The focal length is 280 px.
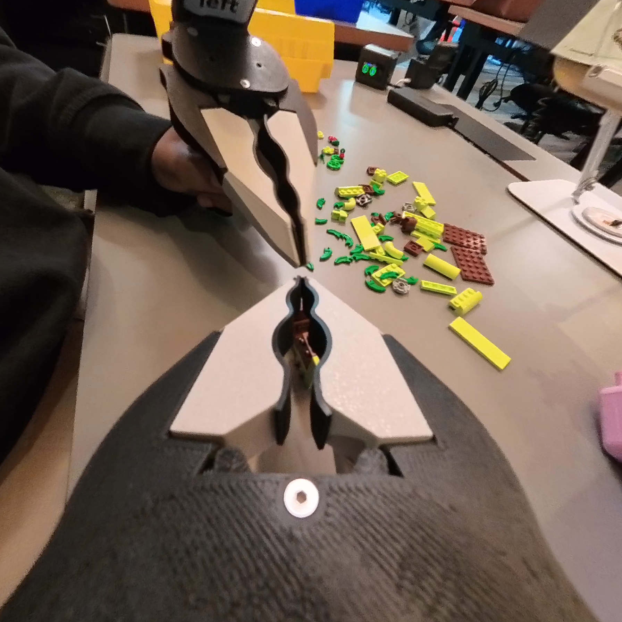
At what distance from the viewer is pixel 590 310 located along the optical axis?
28.4 centimetres

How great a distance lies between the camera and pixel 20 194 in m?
0.170

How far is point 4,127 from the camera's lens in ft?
0.639

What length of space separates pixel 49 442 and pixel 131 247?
0.146m

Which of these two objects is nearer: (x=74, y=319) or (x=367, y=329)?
(x=367, y=329)

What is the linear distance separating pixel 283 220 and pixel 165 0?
652mm

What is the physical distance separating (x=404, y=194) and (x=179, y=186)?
26.9cm

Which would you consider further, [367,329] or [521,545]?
[367,329]

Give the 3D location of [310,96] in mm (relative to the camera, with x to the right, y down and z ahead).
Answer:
(-1, -410, 524)

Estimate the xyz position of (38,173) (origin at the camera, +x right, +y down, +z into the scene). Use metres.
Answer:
(-0.226, -0.114, 0.222)

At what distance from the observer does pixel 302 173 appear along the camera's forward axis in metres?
0.170

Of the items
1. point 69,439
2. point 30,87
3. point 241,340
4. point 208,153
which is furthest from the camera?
point 30,87

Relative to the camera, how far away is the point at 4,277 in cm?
13.9

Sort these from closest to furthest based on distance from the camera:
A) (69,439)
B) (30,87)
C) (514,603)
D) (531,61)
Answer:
(514,603) < (69,439) < (30,87) < (531,61)

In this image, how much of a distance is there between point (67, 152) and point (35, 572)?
0.279 m

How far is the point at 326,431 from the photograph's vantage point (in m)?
0.076

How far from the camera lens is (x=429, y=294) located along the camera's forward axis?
0.257 metres

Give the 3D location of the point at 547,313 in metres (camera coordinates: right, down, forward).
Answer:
(0.222, 0.002, 0.270)

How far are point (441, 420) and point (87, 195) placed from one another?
1.115 feet

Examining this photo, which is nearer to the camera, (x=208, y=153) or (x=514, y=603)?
(x=514, y=603)

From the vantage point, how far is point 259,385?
76mm

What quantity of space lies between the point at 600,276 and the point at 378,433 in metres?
0.412

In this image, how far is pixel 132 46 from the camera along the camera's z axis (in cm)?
51.9
